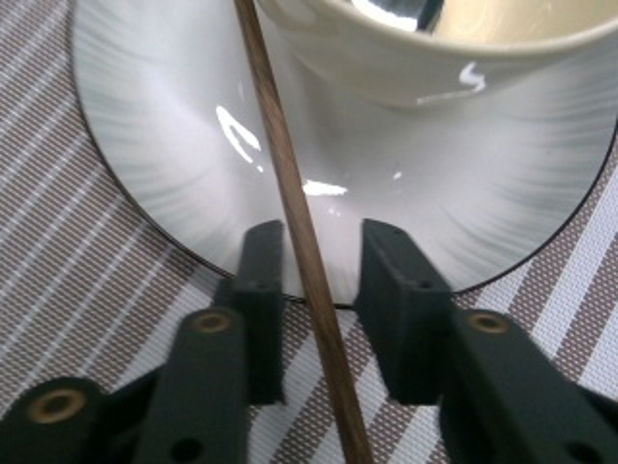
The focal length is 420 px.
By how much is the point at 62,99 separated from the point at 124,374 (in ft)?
0.336

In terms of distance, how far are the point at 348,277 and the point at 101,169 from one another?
0.096 meters

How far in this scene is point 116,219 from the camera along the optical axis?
0.478ft

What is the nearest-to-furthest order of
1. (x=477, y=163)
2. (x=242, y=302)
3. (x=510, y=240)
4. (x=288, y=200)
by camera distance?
(x=242, y=302) → (x=288, y=200) → (x=510, y=240) → (x=477, y=163)

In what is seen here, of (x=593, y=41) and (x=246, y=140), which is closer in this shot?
(x=593, y=41)

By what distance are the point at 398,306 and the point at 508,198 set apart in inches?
3.59

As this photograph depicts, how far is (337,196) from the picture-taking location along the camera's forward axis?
0.487ft

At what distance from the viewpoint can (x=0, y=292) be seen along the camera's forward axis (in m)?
0.137

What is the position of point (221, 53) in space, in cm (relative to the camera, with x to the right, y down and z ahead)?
(-3.2, -6.6, 15.2)

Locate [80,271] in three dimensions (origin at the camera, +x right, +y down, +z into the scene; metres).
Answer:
(-0.080, 0.014, 0.141)

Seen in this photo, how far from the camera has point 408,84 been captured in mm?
111

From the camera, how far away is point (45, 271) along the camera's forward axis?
14.0 centimetres

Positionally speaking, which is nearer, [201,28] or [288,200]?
[288,200]

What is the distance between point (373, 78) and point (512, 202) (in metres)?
0.069

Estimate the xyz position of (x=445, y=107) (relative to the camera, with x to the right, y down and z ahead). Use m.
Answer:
(0.050, -0.046, 0.158)

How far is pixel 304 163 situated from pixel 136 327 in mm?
81

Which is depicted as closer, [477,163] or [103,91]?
[103,91]

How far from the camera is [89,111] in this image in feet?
0.391

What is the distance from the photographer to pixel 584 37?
0.090 m

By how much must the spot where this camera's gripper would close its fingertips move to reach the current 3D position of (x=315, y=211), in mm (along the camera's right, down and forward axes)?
(0, -13, 34)

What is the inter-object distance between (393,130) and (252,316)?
0.103m

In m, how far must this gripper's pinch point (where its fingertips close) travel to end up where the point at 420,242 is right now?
0.048

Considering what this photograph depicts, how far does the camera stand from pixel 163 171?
0.438 feet

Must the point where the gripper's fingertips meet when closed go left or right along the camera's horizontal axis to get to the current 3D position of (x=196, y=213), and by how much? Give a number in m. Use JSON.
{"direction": "left", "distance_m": 0.038}

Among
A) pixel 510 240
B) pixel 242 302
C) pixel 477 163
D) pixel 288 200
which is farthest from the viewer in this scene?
pixel 477 163

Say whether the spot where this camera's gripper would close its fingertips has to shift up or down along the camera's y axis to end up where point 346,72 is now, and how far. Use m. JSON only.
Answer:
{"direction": "up", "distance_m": 0.050}

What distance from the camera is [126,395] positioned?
6.2 centimetres
